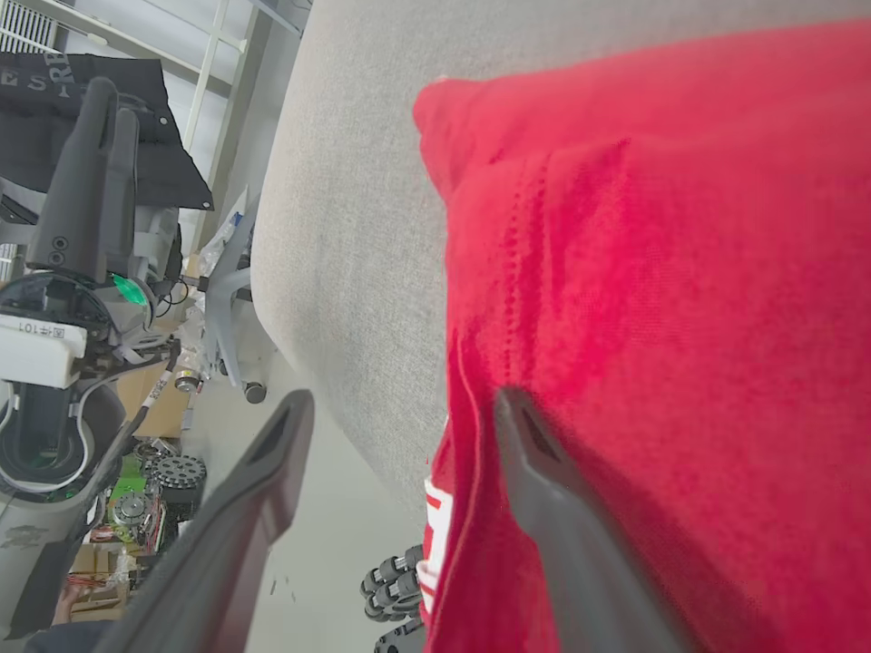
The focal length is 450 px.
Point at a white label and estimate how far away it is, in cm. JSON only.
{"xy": [70, 334], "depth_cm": 16.7}
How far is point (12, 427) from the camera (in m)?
0.18
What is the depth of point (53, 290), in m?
0.17
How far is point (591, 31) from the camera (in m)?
0.12
